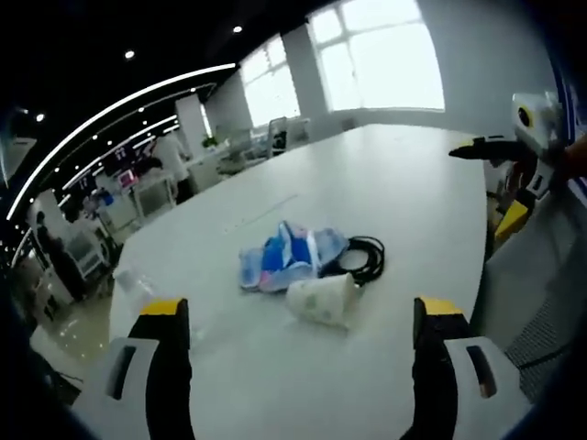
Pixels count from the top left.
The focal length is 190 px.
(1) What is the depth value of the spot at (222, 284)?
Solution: It's 9.0 inches away.
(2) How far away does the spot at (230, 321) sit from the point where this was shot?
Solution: 7.2 inches or so.
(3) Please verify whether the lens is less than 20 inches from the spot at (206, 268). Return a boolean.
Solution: true
